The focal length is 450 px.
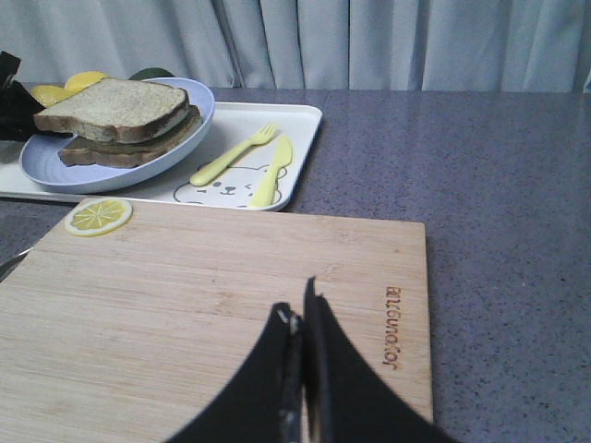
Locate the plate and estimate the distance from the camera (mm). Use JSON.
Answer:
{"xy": [55, 166], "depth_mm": 516}

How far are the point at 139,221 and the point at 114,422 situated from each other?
0.649 ft

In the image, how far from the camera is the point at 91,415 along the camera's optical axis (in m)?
0.260

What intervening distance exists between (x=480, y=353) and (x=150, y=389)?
0.210 meters

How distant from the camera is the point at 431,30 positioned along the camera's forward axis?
2.151 feet

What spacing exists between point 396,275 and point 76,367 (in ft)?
0.739

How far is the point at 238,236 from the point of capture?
390mm

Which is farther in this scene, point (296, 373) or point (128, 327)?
point (128, 327)

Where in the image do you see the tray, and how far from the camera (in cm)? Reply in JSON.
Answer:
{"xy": [295, 157], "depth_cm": 53.1}

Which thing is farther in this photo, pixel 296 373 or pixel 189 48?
pixel 189 48

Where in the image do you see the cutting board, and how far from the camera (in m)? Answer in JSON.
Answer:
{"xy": [186, 305], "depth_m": 0.326}

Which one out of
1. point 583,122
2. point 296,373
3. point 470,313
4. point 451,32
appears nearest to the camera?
point 296,373

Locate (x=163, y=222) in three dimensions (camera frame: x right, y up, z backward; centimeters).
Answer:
(-11.6, -1.1, -41.2)

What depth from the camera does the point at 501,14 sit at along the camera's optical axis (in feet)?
2.073

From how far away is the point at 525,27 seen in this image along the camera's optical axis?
0.636 meters

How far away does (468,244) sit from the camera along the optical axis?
0.393m

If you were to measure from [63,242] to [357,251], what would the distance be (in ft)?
0.826

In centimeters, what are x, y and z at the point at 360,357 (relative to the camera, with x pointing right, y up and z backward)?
(1.3, -2.7, -8.5)

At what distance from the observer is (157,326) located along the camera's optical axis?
312mm

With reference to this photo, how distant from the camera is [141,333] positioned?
1.008 ft
